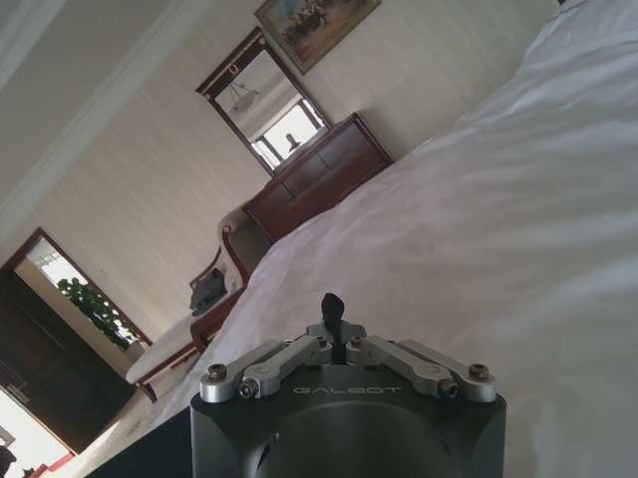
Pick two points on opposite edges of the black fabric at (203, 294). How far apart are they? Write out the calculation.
Actual size ≈ 39.2 cm
Endpoints: (190, 305), (224, 278)
Size in pixels = √((224 − 190)² + (305 − 278)²) = 43 px
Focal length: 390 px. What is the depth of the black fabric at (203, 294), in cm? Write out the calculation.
Depth = focal length × actual size / size in pixels = 390 × 39.2 / 43 = 355.5 cm
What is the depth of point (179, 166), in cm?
360.4
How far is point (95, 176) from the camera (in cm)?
375.6
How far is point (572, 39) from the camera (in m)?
0.902
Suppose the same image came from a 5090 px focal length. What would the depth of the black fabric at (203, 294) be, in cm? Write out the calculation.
Depth = focal length × actual size / size in pixels = 5090 × 39.2 / 43 = 4640.2 cm
